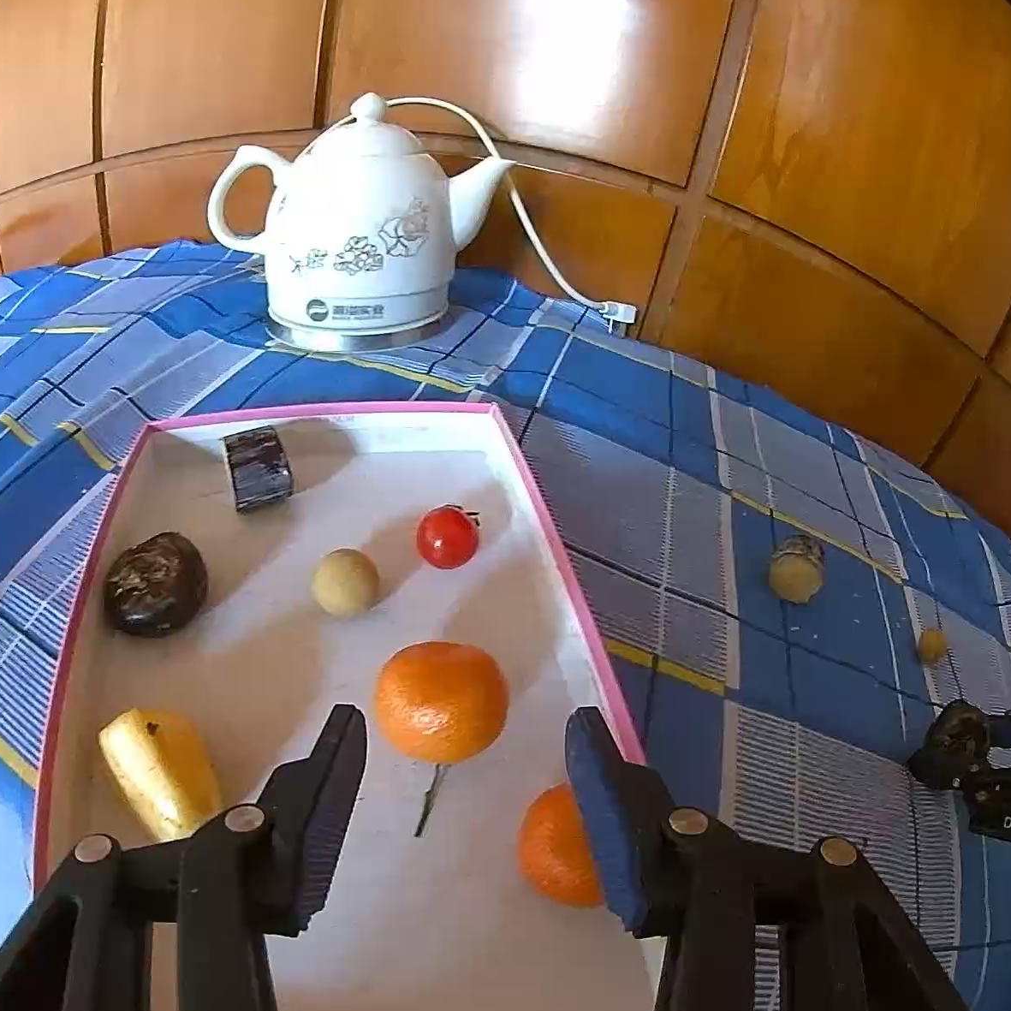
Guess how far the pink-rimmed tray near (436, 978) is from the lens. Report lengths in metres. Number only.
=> 0.123
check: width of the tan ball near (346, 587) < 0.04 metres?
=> Yes
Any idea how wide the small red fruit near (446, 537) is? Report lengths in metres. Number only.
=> 0.025
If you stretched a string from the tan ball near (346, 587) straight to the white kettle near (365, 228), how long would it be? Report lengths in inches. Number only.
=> 10.0
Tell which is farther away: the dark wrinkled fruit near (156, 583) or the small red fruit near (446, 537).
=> small red fruit
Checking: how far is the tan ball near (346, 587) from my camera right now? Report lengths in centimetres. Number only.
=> 18.9
